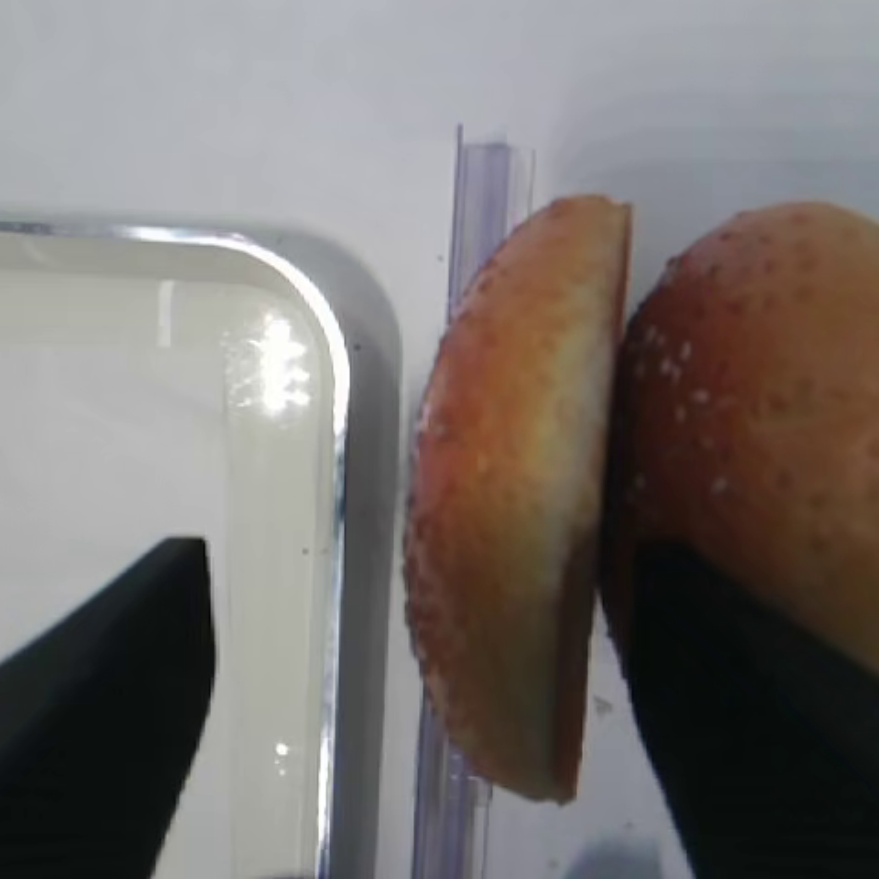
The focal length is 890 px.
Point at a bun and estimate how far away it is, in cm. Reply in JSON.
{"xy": [511, 438], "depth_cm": 10.5}
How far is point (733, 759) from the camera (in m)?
0.09
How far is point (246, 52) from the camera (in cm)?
19.9
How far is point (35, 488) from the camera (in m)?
0.21
